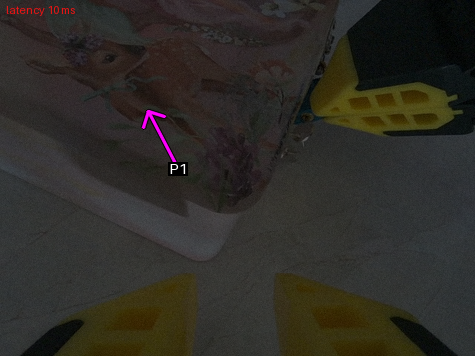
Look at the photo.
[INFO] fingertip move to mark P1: 3.0 cm to the left, 4.9 cm up, 3.4 cm forward
